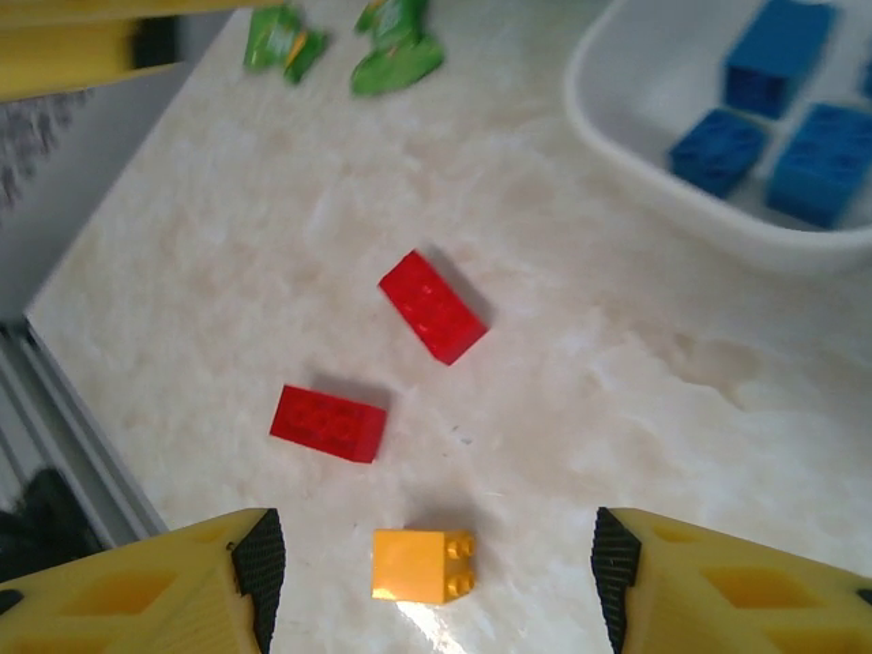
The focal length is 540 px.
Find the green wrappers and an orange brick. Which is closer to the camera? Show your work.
Green wrappers: pixel (395, 47), depth ≈ 37.8 cm
Orange brick: pixel (423, 566), depth ≈ 24.9 cm
Depths: 24.9 < 37.8
Closer: orange brick
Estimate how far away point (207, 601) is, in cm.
6.5
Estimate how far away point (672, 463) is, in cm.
24.6
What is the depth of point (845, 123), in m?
0.217
